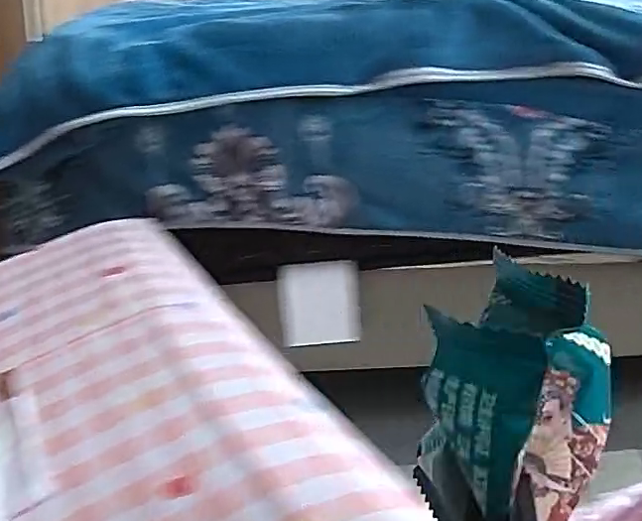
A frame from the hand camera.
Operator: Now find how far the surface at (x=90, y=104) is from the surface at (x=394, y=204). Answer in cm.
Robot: approximately 33 cm
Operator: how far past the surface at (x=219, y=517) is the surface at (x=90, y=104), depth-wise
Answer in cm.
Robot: approximately 32 cm
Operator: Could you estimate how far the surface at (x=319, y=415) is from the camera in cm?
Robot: approximately 32 cm
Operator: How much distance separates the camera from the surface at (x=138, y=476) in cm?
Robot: approximately 27 cm
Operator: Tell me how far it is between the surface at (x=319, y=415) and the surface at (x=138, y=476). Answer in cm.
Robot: approximately 10 cm
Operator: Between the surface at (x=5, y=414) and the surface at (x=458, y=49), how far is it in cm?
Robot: approximately 50 cm
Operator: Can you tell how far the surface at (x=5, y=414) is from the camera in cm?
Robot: approximately 32 cm
